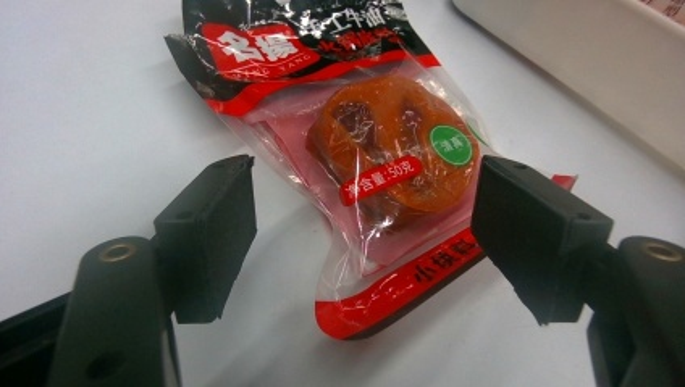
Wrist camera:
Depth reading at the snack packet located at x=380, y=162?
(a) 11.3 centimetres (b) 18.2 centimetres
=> a
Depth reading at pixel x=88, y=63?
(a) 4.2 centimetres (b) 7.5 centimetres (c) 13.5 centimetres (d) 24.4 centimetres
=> c
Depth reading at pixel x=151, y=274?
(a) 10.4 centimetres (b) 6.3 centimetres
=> b
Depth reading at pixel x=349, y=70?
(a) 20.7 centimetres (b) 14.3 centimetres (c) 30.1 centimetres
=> b
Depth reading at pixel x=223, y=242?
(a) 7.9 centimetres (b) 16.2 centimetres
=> a
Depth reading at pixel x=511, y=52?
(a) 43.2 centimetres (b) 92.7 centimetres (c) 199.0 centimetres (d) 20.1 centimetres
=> d
